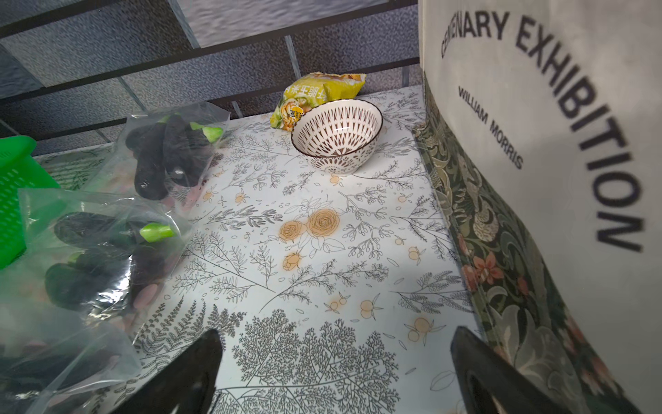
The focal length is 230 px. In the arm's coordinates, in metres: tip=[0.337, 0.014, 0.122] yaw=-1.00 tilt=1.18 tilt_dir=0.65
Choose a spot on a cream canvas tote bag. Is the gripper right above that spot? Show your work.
Cream canvas tote bag: pixel (537, 143)
Spot straight below the gripper: (363, 380)
Gap right in the picture ≈ 0.106 m
Gap up in the picture ≈ 0.075 m
Picture right, in the arm's axes = (cos(yaw), sin(yaw)) = (cos(-1.00), sin(-1.00)) = (0.540, -0.841)
Picture up, in the arm's axes = (-sin(yaw), cos(yaw)) = (0.841, 0.540)
Move = gap right * picture right + gap up * picture up = 0.106 * (0.540, -0.841) + 0.075 * (0.841, 0.540) = (0.120, -0.049) m
New position = tip + move = (0.337, 0.014) + (0.120, -0.049) = (0.457, -0.035) m
Length of the move = sqrt(0.120^2 + (-0.049)^2) = 0.130 m
Lined up (within 0.02 m)? 0.130 >= 0.02, so no
